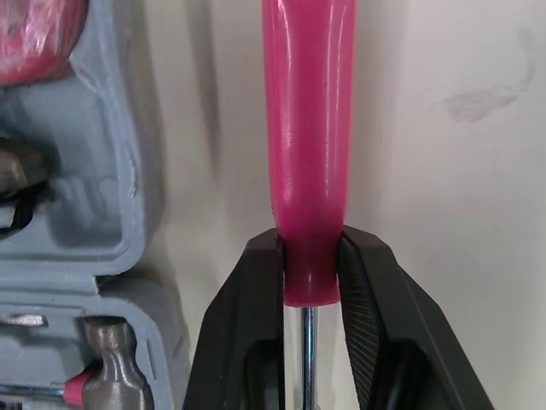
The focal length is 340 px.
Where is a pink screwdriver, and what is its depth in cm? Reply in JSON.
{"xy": [309, 129], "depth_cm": 8.0}
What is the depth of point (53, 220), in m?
0.101
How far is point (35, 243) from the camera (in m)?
0.104
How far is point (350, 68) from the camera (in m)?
0.078
